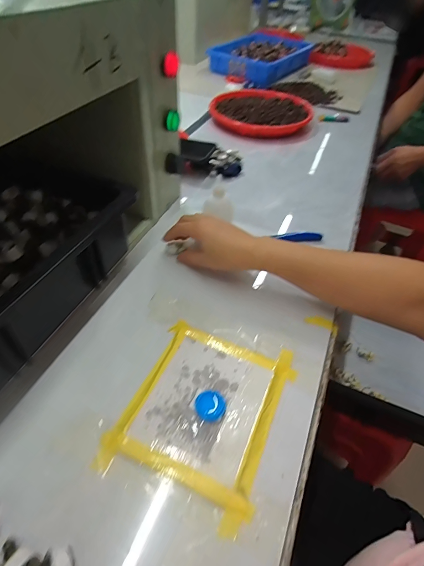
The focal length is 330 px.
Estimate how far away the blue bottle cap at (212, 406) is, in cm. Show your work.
Endpoints: (210, 390), (210, 423)
Real size ~ 3.2 cm
Size in the image = 423 - 390 = 33 px
Depth = focal length * real size / size in the image = 330 * 3.2 / 33 = 32.0 cm
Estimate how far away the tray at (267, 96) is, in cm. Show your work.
Endpoints: (209, 113), (313, 113)
Real size ~ 26.2 cm
Size in the image = 313 - 209 = 104 px
Depth = focal length * real size / size in the image = 330 * 26.2 / 104 = 83.1 cm
